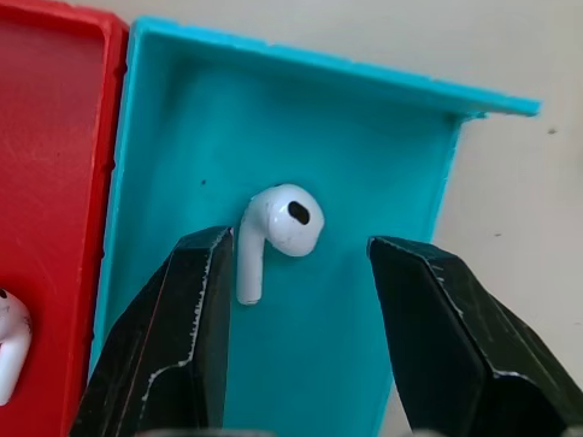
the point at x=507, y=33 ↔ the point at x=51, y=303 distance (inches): 4.9
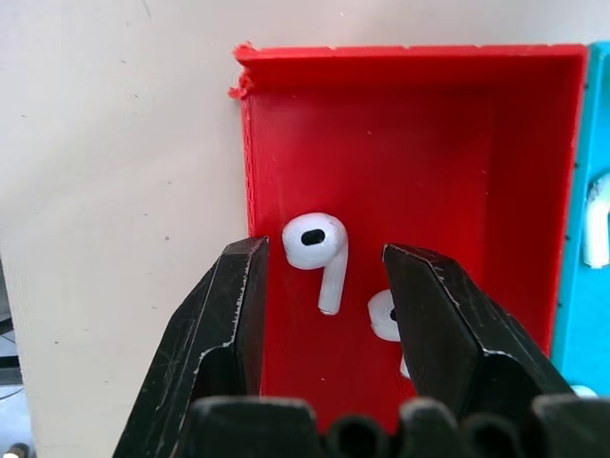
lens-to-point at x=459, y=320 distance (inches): 2.6
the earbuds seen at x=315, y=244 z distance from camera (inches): 4.1
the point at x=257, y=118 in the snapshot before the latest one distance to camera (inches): 4.3
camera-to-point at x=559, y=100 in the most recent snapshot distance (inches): 3.3
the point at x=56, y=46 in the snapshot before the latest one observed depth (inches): 3.9
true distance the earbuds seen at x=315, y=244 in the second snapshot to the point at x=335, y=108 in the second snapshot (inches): 1.5
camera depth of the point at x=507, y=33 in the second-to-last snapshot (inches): 4.4
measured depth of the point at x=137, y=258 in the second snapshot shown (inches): 4.6
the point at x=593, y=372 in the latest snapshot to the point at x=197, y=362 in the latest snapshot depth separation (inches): 2.4
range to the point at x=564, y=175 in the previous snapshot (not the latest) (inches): 4.7
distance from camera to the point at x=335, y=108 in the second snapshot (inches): 4.2
